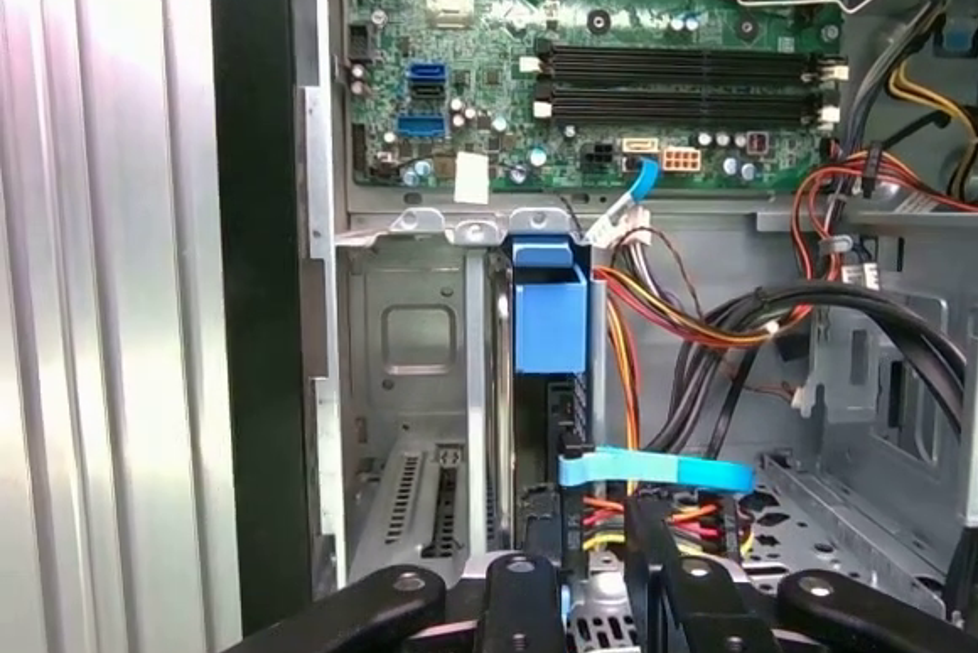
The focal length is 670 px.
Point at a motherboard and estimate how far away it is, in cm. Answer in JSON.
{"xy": [552, 34], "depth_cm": 33.4}
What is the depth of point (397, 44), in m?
0.33
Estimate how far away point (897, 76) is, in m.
0.33
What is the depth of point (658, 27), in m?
0.34
